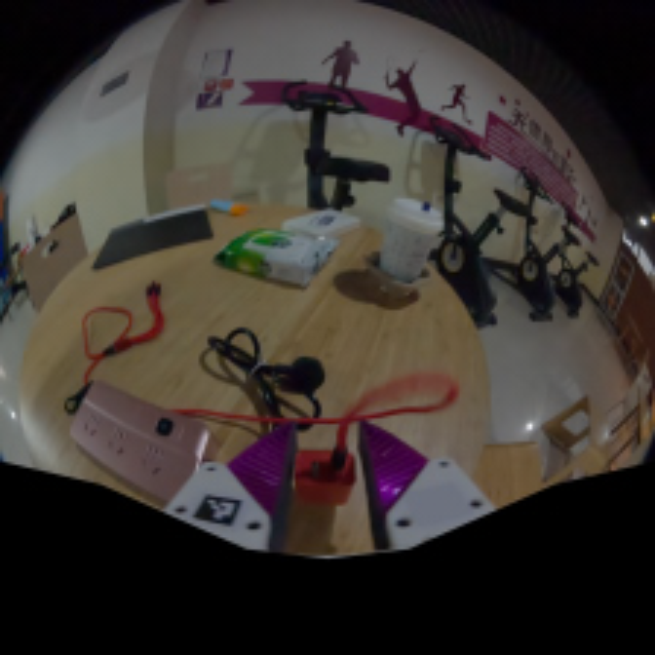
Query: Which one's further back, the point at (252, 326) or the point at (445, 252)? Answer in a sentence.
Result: In terms of distance to the camera, between the point at (252, 326) and the point at (445, 252) the larger belongs to the point at (445, 252).
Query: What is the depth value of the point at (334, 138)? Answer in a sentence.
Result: From the viewpoint of this photo, the point at (334, 138) is 5.2 feet away.
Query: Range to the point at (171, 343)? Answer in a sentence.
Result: Seen from the camera, the point at (171, 343) lies at a depth of 0.9 feet.
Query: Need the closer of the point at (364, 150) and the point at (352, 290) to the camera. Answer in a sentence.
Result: Out of the point at (364, 150) and the point at (352, 290), closest to the camera is the point at (352, 290).
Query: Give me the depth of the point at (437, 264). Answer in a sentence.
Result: The picture puts the point at (437, 264) at a depth of 6.3 feet.
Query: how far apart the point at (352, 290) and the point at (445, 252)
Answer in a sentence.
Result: The Euclidean distance from the point at (352, 290) to the point at (445, 252) measures 5.5 feet.
